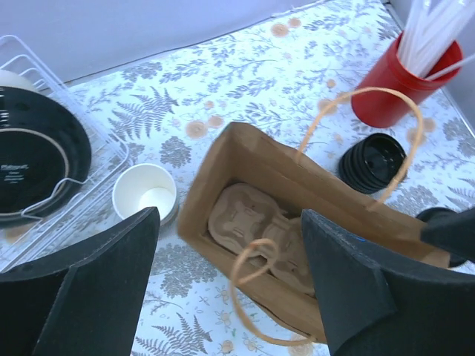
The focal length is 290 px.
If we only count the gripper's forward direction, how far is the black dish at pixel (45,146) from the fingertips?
211 millimetres
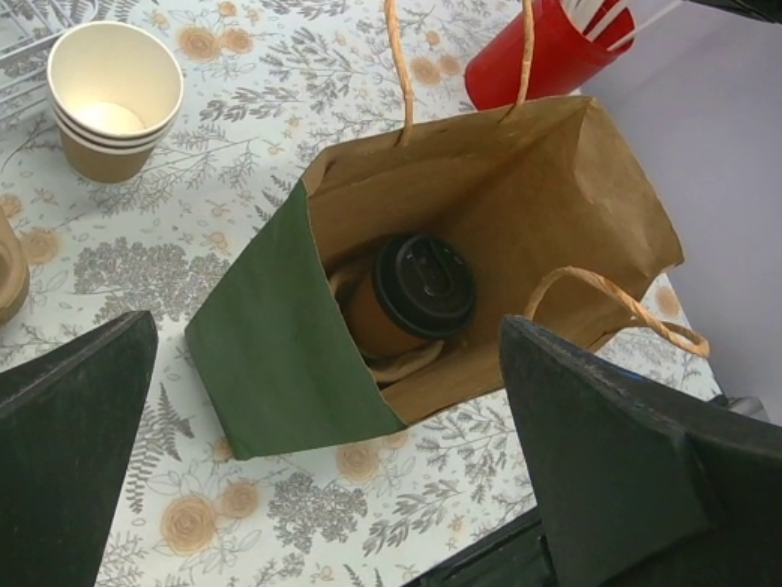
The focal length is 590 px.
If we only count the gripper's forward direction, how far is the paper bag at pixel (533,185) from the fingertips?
210 millimetres
